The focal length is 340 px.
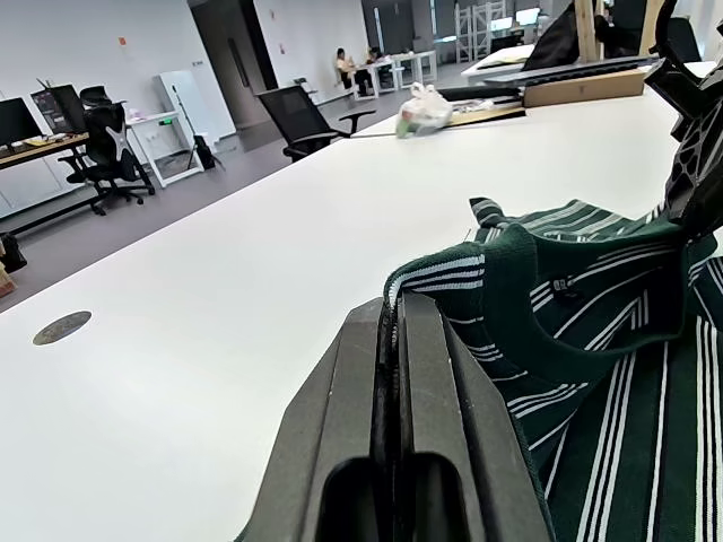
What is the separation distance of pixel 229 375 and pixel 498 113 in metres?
0.826

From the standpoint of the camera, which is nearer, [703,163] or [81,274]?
[703,163]

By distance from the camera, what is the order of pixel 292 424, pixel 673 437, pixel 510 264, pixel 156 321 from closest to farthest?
pixel 292 424
pixel 510 264
pixel 673 437
pixel 156 321

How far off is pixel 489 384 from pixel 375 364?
2.2cm

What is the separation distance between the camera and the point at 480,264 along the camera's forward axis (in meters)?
0.103

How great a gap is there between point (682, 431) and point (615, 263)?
3.41 inches

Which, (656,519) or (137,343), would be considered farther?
(137,343)

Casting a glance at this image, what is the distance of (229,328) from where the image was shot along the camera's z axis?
1.054 feet

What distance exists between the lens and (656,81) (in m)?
0.199

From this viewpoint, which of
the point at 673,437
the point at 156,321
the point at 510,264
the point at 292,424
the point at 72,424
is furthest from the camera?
the point at 156,321

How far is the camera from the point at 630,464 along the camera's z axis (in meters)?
0.155

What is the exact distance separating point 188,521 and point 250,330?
0.522 feet

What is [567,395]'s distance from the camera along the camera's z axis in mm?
164

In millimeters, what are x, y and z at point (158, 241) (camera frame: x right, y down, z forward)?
(-335, -77, 535)

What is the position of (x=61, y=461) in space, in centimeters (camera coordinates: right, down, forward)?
(-20.1, 11.0, 21.8)

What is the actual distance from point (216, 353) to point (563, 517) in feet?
0.865

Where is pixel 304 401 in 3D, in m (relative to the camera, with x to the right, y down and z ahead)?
(-0.013, 0.021, 0.063)

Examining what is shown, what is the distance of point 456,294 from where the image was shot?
104mm

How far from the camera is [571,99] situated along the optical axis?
79.3 centimetres

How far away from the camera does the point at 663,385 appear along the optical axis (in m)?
0.181

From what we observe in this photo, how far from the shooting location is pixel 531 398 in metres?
0.154
